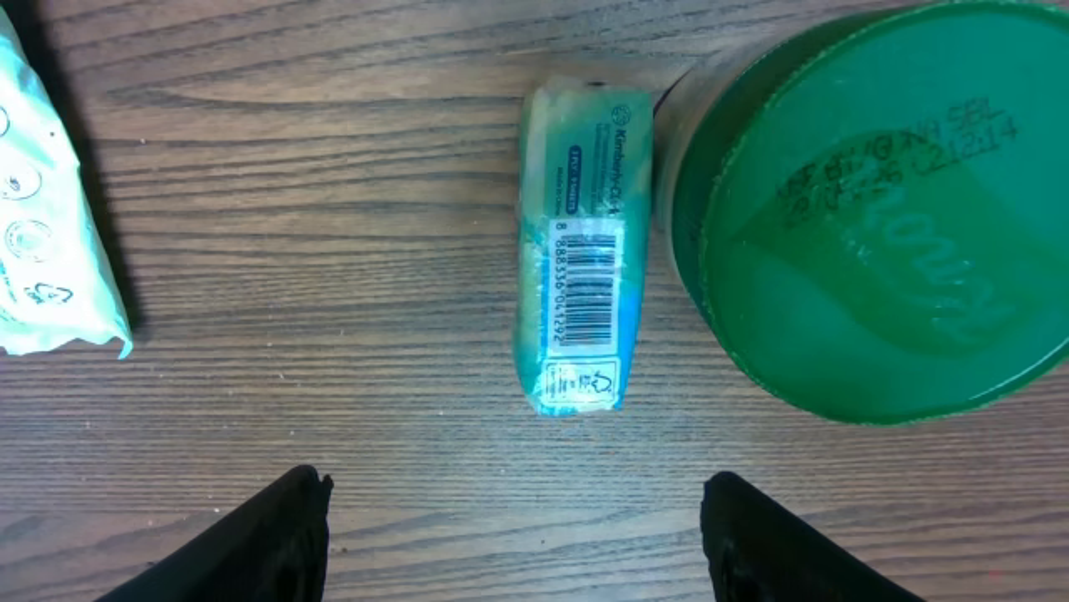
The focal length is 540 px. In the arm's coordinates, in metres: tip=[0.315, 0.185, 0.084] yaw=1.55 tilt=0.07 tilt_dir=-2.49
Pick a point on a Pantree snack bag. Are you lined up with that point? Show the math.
Pantree snack bag: pixel (60, 306)
Where the gripper would land: (536, 388)
Error right in the picture ~ -0.155 m
Error up in the picture ~ 0.000 m
Picture right, in the arm's axes = (cos(yaw), sin(yaw)) = (cos(1.55), sin(1.55)) = (0.021, 1.000)
Picture up, in the arm's axes = (-sin(yaw), cos(yaw)) = (-1.000, 0.021)
Move = error right * picture right + error up * picture up = -0.155 * (0.021, 1.000) + 0.000 * (-1.000, 0.021) = (-0.003, -0.155) m
New position = tip + move = (0.315, 0.185) + (-0.003, -0.155) = (0.312, 0.030) m
Distance to move = sqrt((-0.003)**2 + (-0.155)**2) = 0.155 m
Lined up (within 0.02 m)? 0.155 >= 0.02, so no
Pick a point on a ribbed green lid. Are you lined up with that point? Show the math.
Ribbed green lid: pixel (871, 214)
Where the gripper would land: (536, 388)
Error right in the picture ~ 0.051 m
Error up in the picture ~ 0.049 m
Picture right, in the arm's axes = (cos(yaw), sin(yaw)) = (cos(1.55), sin(1.55)) = (0.021, 1.000)
Picture up, in the arm's axes = (-sin(yaw), cos(yaw)) = (-1.000, 0.021)
Move = error right * picture right + error up * picture up = 0.051 * (0.021, 1.000) + 0.049 * (-1.000, 0.021) = (-0.048, 0.052) m
New position = tip + move = (0.315, 0.185) + (-0.048, 0.052) = (0.267, 0.237) m
Distance to move = sqrt((-0.048)**2 + 0.052**2) = 0.071 m
Lined up (within 0.02 m)? 0.071 >= 0.02, so no
